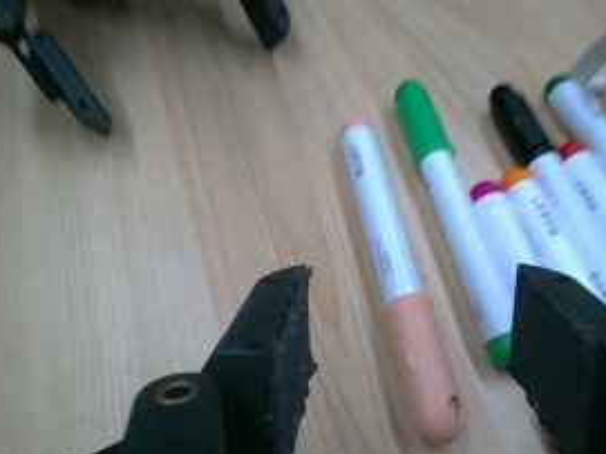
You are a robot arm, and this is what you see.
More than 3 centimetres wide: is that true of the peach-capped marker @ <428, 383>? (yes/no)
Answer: no
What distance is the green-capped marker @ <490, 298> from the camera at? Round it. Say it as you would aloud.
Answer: seventeen centimetres
